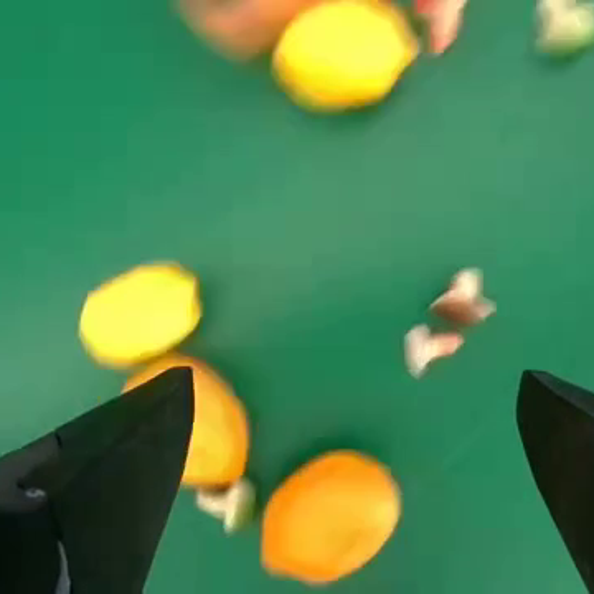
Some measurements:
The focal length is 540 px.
(1) Suppose the gripper picks items starting from the bottom of the frame and working up. Which of the yellow oval toy lemon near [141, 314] or the orange oval fruit near [335, 505] does it pick second?
Solution: The yellow oval toy lemon.
(2) If you faced the camera, which of your ears, left or right, would be farther from the yellow oval toy lemon?
Solution: Left.
(3) Suppose a bug flipped the camera feed horizontally. Would the yellow oval toy lemon then show up to the left or right of the orange oval fruit near [335, 505]?
Solution: Right.
(4) If pixels are streamed from the bottom row upward, does the orange oval fruit near [335, 505] arrive before the yellow oval toy lemon?
Solution: Yes.
